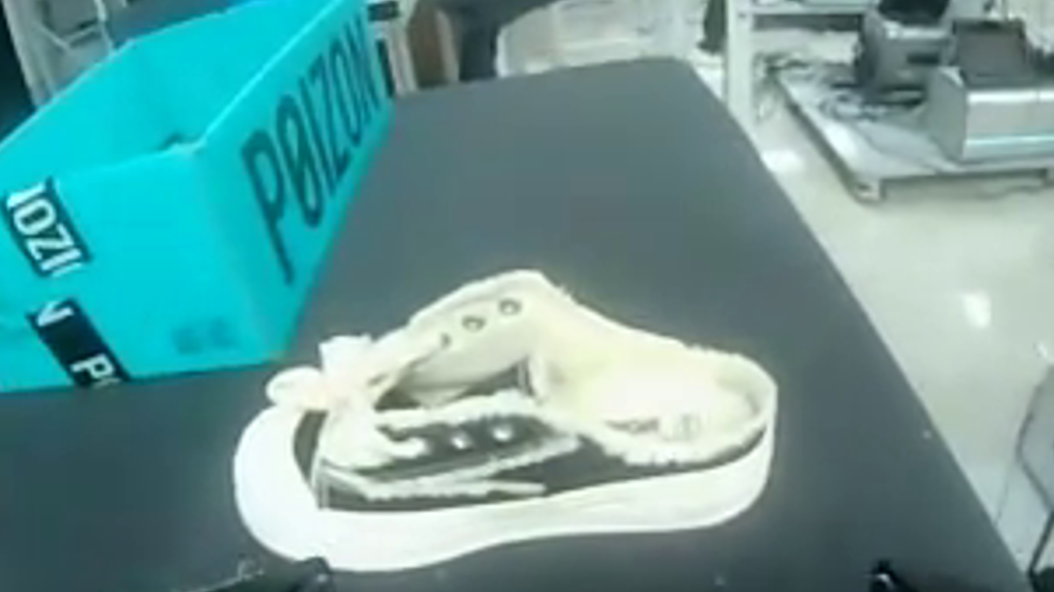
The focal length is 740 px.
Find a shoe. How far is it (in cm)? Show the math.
Location: (512, 418)
Endpoints: (483, 281), (519, 541)
Size in pixels = √((519 − 483)² + (541 − 281)²) = 262 px
Physical size ≈ 11.3 cm
Distance from the camera = focal length × physical size / size in pixels = 740 × 11.3 / 262 = 31.9 cm
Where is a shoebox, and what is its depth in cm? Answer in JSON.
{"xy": [145, 232], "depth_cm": 37.6}
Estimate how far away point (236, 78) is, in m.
0.704
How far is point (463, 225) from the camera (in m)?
0.591
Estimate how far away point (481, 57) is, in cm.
130.5
